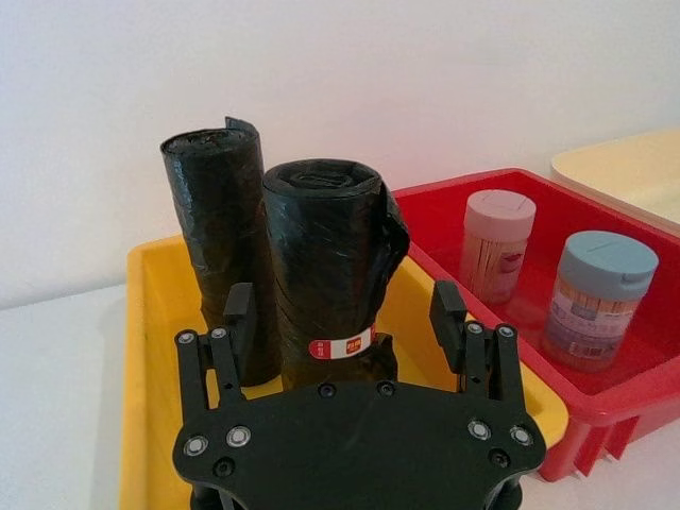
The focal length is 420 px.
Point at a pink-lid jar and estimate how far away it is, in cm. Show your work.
Position in the image: (497, 243)
Endpoints: (462, 241), (525, 252)
Size in pixels = √((525 − 462)² + (252 − 241)²) = 64 px
True size ≈ 4.8 cm
Depth = focal length × true size / size in pixels = 420 × 4.8 / 64 = 31.5 cm
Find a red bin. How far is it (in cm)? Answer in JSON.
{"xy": [627, 408], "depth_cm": 18.9}
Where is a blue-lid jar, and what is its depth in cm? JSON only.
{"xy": [600, 296], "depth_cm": 25.4}
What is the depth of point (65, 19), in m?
0.28
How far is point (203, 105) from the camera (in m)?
0.34
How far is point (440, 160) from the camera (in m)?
0.47
